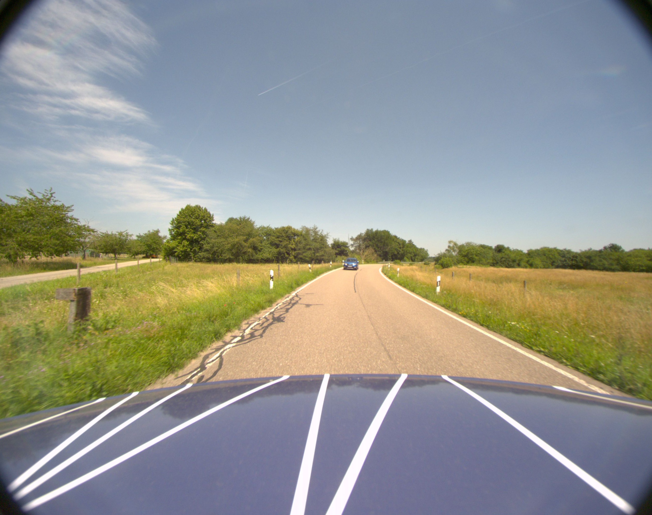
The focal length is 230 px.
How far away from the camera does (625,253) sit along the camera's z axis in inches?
2900

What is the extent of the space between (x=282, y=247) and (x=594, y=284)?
159 feet

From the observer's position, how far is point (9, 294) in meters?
9.33

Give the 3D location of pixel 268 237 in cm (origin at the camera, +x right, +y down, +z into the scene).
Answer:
(-1457, -558, 5638)

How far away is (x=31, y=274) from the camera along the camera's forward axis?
18.6 metres

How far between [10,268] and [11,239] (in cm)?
380

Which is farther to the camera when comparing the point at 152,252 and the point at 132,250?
the point at 152,252

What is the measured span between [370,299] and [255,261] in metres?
46.8

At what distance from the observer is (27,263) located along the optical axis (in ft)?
62.2

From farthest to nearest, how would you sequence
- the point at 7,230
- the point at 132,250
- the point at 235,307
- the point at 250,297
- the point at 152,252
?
the point at 152,252 → the point at 132,250 → the point at 7,230 → the point at 250,297 → the point at 235,307

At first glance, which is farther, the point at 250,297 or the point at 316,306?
the point at 250,297

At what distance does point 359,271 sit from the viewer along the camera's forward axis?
26.2 m

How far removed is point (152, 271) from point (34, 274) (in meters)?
9.19

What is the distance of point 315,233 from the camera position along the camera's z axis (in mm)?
60503

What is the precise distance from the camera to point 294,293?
35.3ft

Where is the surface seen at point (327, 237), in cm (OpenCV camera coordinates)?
(13, -602, 6041)

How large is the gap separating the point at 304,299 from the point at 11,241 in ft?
89.4

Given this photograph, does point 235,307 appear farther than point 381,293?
No

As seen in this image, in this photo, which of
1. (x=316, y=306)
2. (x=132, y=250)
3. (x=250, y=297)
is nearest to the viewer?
(x=316, y=306)

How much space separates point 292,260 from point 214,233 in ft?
59.4

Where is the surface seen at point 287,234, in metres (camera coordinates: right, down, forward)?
(-10.07, -6.48, 57.66)

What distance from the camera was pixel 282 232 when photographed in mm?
57803

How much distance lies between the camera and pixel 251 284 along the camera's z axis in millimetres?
10769
